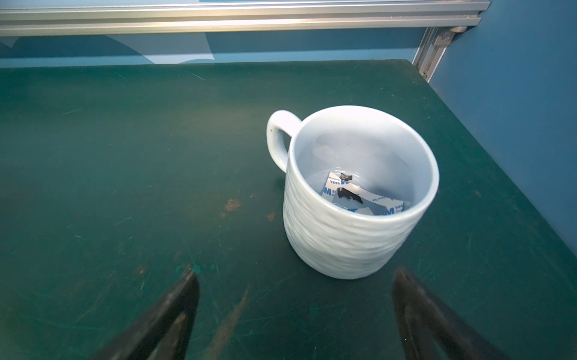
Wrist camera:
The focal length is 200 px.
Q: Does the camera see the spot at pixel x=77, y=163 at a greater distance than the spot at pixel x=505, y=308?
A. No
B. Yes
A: B. Yes
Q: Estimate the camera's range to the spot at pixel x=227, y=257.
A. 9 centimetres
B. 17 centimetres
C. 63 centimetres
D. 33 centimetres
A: B. 17 centimetres
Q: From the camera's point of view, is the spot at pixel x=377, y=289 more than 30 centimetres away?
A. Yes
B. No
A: B. No
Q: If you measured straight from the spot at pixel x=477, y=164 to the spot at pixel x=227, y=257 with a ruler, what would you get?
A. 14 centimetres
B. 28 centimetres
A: B. 28 centimetres
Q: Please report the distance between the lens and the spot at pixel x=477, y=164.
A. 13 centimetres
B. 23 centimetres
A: B. 23 centimetres
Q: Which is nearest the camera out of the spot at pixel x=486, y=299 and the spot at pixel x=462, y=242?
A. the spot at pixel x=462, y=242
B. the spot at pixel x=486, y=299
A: B. the spot at pixel x=486, y=299
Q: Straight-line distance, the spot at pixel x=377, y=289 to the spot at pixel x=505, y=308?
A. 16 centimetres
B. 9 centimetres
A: B. 9 centimetres
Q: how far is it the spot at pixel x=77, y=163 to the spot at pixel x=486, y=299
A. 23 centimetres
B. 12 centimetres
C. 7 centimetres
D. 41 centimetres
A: D. 41 centimetres
